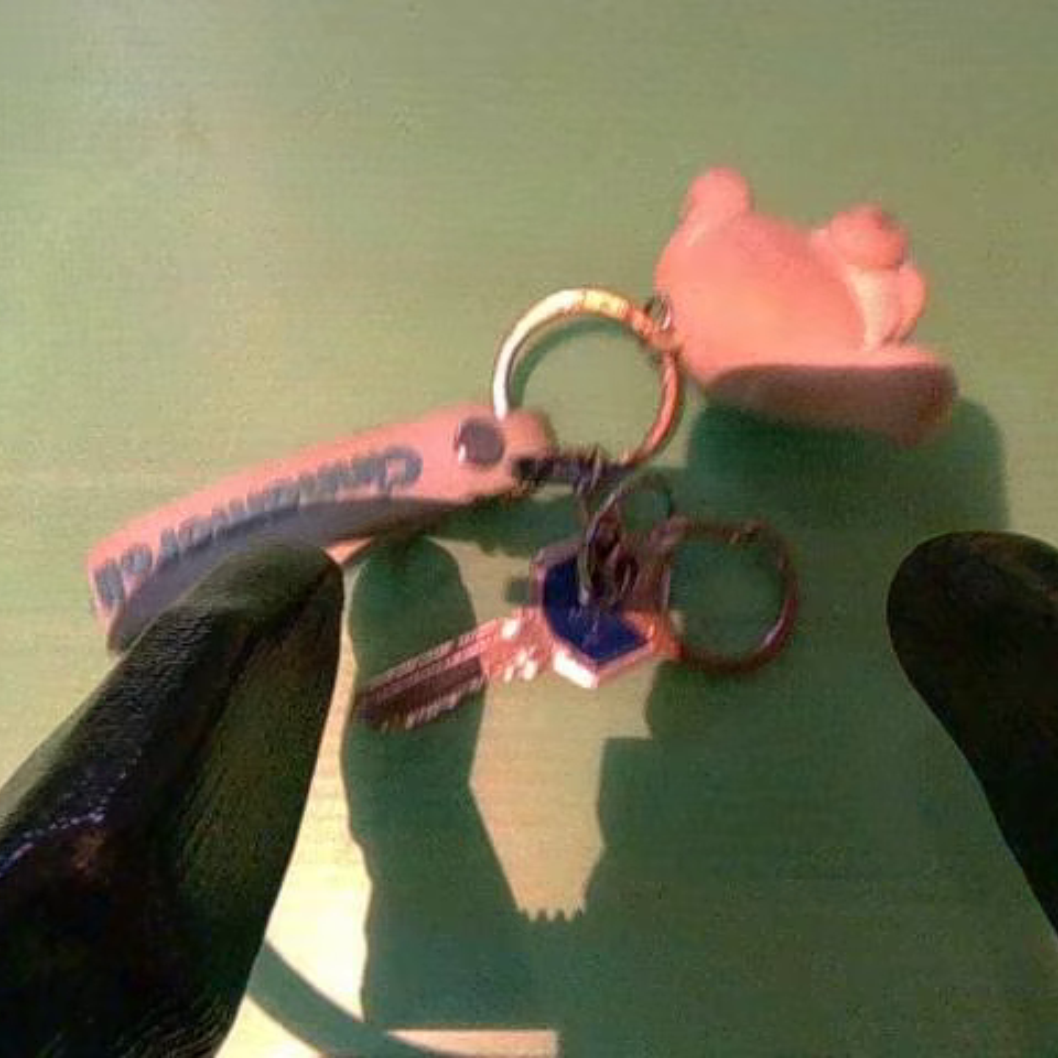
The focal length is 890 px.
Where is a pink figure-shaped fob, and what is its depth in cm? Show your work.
Pixel: (799, 307)
Edges: (658, 270), (910, 335)
Size in the image = √((910 - 658)² + (335 - 270)²) = 260 px
True size ≈ 3.3 cm
Distance = focal length · true size / size in the image = 890 · 3.3 / 260 = 11.3 cm
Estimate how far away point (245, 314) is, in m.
0.14
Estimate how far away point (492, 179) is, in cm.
13.9
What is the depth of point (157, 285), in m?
0.14
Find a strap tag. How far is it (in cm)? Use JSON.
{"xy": [311, 519], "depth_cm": 11.1}
